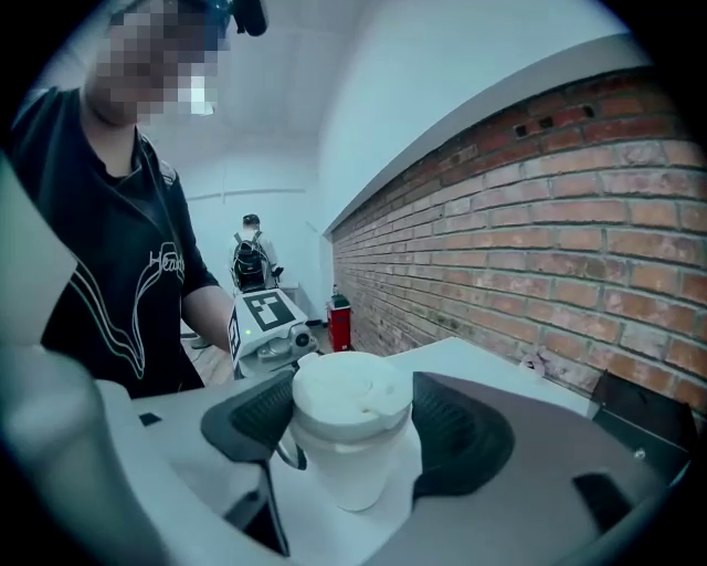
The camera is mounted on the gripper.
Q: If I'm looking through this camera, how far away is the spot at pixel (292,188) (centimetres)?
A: 209.1 cm
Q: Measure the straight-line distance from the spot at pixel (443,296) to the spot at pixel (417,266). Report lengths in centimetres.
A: 18.9 cm
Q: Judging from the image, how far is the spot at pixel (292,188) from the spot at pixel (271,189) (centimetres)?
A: 29.5 cm
